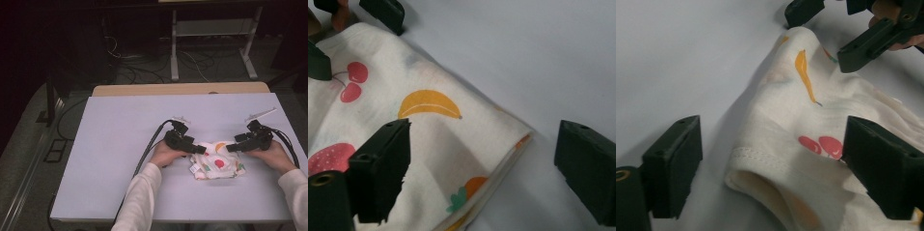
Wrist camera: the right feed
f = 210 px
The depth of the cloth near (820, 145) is 101 millimetres.
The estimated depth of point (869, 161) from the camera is 78 millimetres.
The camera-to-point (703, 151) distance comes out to 104 millimetres.
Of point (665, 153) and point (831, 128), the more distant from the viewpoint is point (831, 128).
